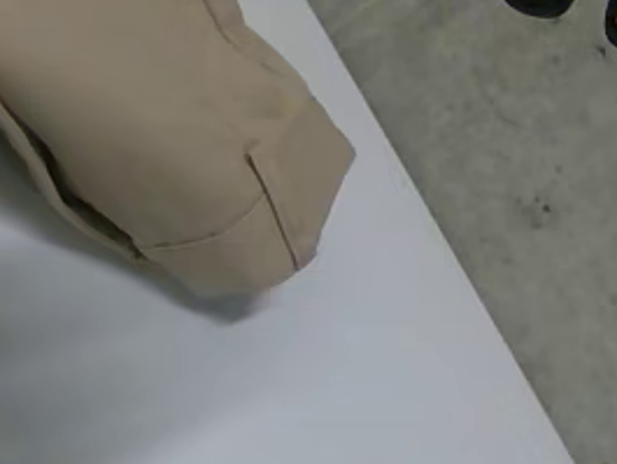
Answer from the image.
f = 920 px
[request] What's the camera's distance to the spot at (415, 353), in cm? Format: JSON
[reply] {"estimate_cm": 56.1}
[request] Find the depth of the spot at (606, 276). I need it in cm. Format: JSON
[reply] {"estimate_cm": 66.2}
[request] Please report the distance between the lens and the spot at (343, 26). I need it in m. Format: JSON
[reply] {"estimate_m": 0.733}
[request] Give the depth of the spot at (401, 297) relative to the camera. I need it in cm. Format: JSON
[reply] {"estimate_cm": 58.9}
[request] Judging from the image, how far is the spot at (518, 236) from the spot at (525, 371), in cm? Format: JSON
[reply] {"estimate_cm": 10.1}
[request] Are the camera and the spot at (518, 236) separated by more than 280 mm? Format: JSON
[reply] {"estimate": true}
